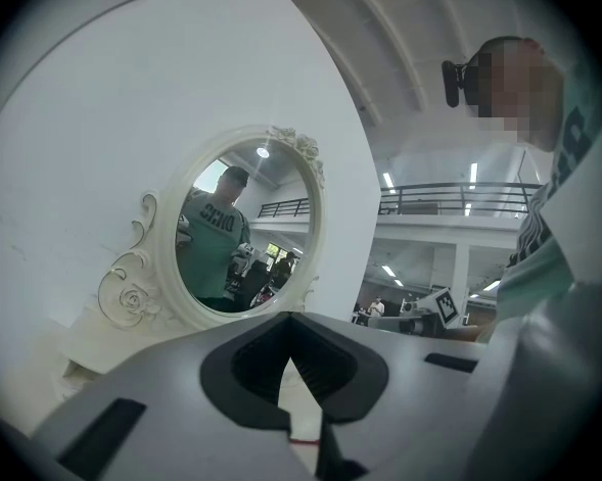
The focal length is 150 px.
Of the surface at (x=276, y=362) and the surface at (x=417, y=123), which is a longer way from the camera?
the surface at (x=417, y=123)
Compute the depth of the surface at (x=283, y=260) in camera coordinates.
53 cm
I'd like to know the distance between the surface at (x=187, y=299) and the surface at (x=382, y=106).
538 cm
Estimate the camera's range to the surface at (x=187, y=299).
28 cm
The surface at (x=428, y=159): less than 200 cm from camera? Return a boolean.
false
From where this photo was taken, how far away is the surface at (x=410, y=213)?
292 cm
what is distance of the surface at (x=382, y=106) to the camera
315 cm
